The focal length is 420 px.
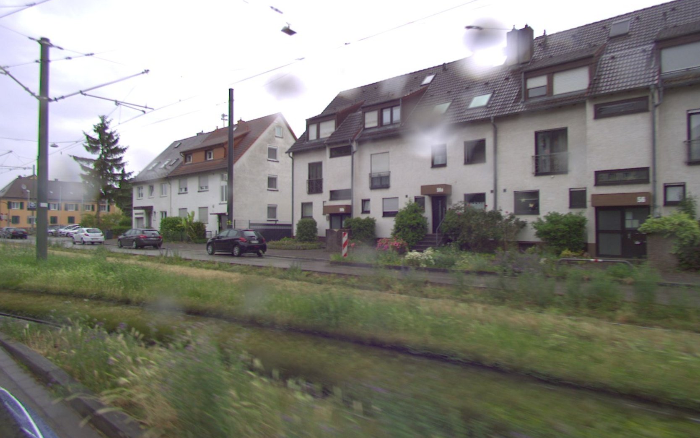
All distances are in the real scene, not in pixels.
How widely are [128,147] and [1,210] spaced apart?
47263 millimetres

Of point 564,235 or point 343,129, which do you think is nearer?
point 564,235

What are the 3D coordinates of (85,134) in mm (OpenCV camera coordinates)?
(-32513, -10163, 52531)

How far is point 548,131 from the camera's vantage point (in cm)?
1926

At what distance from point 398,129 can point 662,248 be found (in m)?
14.7

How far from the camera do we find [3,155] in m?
31.7

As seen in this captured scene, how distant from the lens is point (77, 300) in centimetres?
805

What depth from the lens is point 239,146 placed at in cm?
3876

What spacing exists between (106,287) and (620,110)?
22.5 metres

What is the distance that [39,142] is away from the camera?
13.2 meters

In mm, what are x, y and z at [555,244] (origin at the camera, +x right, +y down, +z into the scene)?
(8810, 1057, 17686)

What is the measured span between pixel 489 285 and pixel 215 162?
33976mm

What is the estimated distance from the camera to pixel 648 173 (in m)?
16.3

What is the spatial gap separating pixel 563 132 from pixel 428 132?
714 centimetres

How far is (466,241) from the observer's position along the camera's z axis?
19647 millimetres

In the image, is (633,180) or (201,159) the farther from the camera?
(201,159)

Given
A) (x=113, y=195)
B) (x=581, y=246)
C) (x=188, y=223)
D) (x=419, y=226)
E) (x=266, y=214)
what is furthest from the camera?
(x=113, y=195)

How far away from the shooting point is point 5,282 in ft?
33.5

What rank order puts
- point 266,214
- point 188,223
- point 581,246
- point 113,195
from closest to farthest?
1. point 581,246
2. point 188,223
3. point 266,214
4. point 113,195

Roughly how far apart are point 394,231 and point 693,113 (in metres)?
14.9

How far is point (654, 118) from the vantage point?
16.1 meters

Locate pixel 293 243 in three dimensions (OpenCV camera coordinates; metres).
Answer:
(-3.77, 1.60, 28.21)

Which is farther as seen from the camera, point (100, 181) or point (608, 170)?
point (100, 181)
